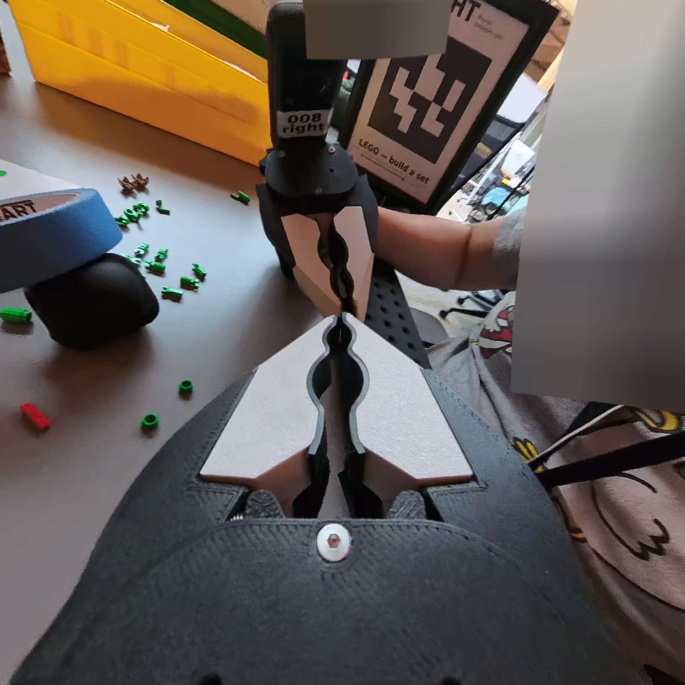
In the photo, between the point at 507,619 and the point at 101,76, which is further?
the point at 101,76

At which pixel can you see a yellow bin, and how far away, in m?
(148, 70), 0.336 m

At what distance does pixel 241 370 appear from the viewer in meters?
0.205

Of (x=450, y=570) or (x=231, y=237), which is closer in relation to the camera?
(x=450, y=570)

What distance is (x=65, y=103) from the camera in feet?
1.070

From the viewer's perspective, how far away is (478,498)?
0.060 meters

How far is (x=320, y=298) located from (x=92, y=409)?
0.470 ft

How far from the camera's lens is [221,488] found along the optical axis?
2.47 inches

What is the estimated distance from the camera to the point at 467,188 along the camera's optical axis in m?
4.622

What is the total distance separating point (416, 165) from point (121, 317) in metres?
0.581

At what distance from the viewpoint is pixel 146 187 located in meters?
0.293

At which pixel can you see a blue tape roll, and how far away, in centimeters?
(55, 226), 13.3 centimeters

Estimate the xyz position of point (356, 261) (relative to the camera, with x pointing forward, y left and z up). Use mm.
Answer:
(211, -11, 59)

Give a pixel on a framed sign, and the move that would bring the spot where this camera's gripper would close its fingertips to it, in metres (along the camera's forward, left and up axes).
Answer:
(426, 92), offset (0.336, -0.143, 0.410)

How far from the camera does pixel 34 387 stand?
0.475ft

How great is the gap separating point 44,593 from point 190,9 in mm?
877

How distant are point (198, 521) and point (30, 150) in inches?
14.79

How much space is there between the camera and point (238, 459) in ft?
0.224

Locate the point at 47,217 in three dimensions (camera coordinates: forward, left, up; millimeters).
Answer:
(130, 133, 56)

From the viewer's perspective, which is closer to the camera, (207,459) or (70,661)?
(70,661)
